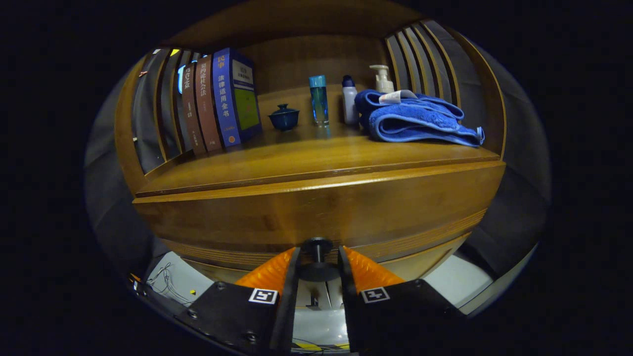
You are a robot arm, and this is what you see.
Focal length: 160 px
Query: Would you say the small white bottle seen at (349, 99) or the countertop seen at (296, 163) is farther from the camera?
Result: the small white bottle
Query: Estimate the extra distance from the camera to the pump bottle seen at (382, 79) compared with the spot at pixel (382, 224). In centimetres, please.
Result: 15.1 centimetres
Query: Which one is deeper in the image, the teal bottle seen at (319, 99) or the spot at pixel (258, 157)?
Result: the teal bottle seen at (319, 99)
